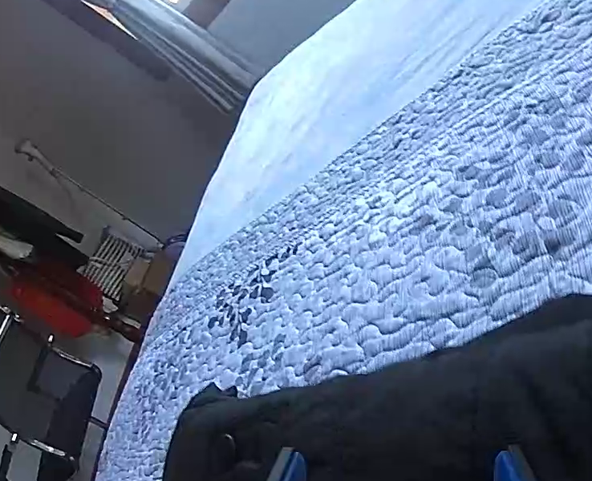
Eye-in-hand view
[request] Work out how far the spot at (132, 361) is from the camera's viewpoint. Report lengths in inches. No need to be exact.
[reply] 96 in
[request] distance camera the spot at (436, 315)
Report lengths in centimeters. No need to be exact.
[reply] 31 cm
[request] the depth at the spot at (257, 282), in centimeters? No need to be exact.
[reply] 62 cm
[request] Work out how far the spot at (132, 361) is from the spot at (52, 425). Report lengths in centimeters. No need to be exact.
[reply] 67 cm
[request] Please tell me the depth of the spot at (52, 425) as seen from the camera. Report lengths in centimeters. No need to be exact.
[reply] 181 cm
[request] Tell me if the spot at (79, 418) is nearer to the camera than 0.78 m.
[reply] No
